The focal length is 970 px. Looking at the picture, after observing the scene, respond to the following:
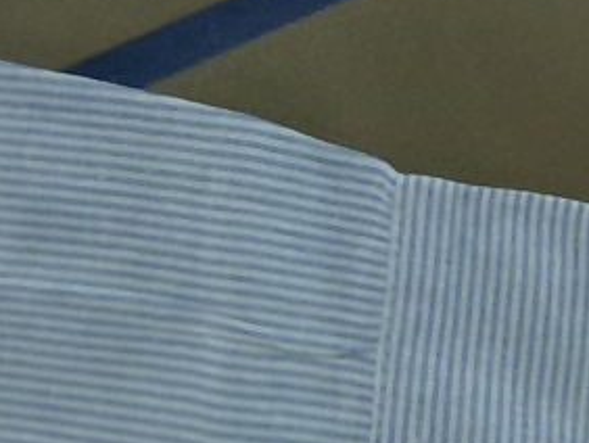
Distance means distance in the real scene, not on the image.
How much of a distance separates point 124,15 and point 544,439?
120 mm

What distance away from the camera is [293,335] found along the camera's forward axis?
0.189 meters

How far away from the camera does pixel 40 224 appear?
19.7 centimetres

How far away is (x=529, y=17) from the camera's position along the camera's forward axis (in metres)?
0.193

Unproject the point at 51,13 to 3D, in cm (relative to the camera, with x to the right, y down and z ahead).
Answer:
(-5.0, -4.3, 20.5)

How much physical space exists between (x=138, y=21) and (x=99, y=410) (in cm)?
7.9

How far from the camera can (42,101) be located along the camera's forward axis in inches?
7.79

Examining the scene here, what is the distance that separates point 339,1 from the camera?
0.650 ft

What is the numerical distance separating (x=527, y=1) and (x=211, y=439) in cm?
10.8

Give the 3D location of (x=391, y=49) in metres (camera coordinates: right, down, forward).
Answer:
(0.020, -0.035, 0.197)

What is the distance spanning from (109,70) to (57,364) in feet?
0.198

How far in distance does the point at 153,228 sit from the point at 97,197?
0.013m

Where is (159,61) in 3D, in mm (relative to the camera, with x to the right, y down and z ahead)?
(-27, -33, 202)

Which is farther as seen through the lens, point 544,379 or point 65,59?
point 65,59

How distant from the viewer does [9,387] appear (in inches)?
7.72

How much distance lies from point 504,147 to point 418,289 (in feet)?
0.113

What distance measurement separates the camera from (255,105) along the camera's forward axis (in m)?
0.200

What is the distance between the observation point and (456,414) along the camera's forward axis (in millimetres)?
185

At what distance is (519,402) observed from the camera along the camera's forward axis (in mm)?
184
